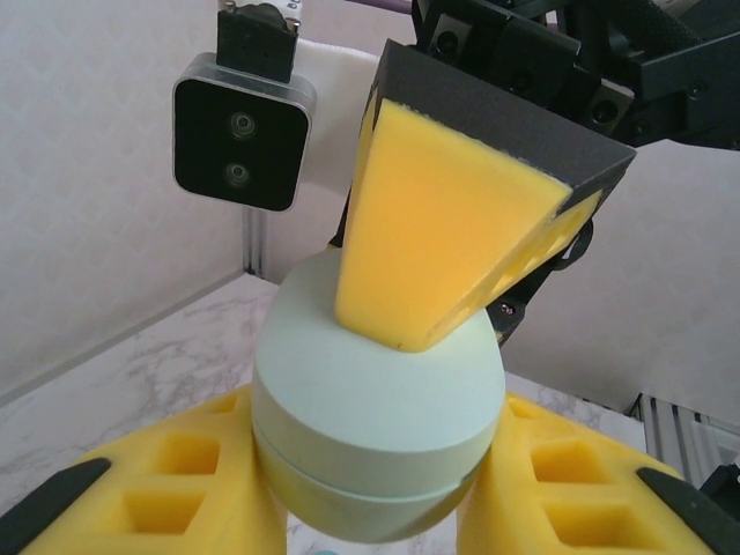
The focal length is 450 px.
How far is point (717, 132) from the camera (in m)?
0.175
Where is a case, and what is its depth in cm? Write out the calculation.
Position in the image: (380, 387)
Edges: (256, 359), (483, 456)
Size in pixels = √((483 - 256)² + (456 - 359)²) = 247 px
Actual size ≈ 3.5 cm
Distance from the camera = focal length × actual size / size in pixels = 450 × 3.5 / 247 = 6.4 cm
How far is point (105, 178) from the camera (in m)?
0.586
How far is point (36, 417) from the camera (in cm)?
51.0
